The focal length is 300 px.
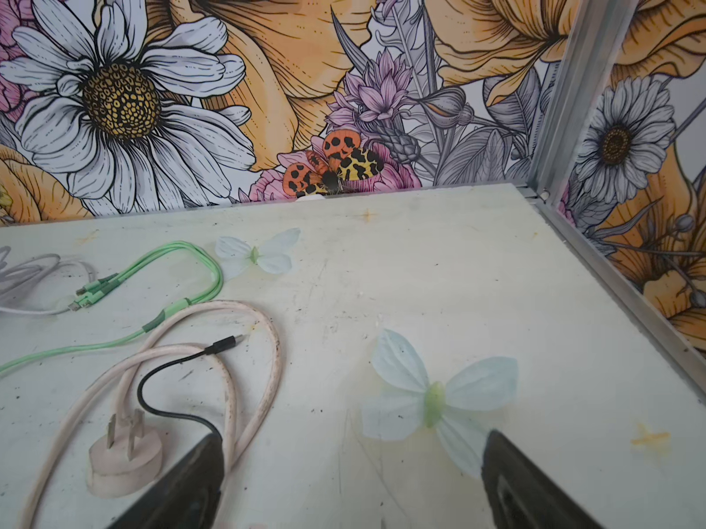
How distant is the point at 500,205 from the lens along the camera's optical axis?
371 millimetres

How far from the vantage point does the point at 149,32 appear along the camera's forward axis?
35.2 centimetres

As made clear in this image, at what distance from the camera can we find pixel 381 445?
0.589ft

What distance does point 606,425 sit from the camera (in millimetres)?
178

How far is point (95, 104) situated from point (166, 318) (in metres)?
0.320

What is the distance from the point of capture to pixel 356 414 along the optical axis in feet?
0.641

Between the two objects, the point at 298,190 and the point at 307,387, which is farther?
the point at 298,190

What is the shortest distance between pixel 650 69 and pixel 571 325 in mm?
259

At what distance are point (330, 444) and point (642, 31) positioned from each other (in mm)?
458

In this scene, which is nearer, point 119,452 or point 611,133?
point 119,452

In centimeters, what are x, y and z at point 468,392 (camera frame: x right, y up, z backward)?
(8.0, -8.3, -20.0)

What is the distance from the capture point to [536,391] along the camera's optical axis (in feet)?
0.645

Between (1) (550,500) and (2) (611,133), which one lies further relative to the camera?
(2) (611,133)

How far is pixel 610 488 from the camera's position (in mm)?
155

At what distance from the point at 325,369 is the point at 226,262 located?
0.182 meters

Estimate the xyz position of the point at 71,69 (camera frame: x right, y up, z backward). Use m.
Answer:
(-0.341, 0.221, -0.372)

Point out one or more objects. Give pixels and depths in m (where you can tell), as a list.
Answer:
- black lead (141, 392)
- pale plug (123, 458): 0.165 m

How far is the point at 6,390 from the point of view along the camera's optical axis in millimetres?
233
